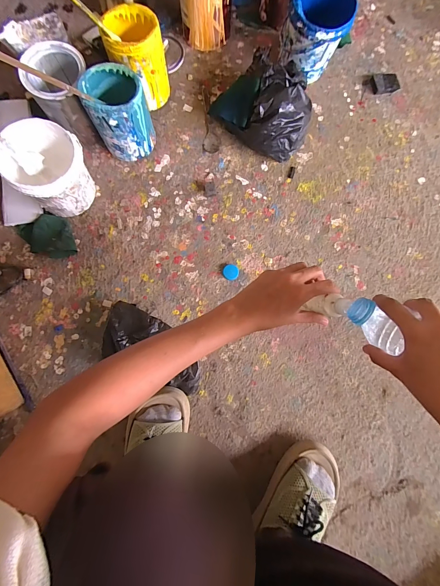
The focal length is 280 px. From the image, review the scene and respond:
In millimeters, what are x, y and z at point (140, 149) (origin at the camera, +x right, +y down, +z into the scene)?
(-159, -286, 541)

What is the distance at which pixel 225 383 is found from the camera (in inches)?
20.69

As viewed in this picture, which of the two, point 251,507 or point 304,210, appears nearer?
point 251,507

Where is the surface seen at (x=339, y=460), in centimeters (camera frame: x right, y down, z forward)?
(21.6, 30.4, 51.7)

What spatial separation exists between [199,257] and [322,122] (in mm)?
407

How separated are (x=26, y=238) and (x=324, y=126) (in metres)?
0.666

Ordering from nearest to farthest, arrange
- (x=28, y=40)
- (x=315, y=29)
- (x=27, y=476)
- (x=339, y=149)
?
(x=27, y=476), (x=28, y=40), (x=315, y=29), (x=339, y=149)

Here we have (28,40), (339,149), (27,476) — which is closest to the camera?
(27,476)

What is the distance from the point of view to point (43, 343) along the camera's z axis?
1.704 feet

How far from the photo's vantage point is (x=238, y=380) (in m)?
0.528

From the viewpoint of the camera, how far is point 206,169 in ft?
1.895

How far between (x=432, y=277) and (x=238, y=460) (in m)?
0.518

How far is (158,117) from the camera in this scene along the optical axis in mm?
589

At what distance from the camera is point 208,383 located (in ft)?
1.721

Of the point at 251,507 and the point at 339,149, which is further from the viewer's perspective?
the point at 339,149

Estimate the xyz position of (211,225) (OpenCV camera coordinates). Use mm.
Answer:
(-18, -138, 565)

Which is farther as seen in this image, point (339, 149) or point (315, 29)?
point (339, 149)

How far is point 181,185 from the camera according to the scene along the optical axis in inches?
22.53

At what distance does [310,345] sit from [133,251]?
395mm

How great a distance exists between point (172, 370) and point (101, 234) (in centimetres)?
37.9

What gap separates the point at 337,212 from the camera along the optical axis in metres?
0.580

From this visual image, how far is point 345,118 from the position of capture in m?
0.613

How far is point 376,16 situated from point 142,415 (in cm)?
102.9
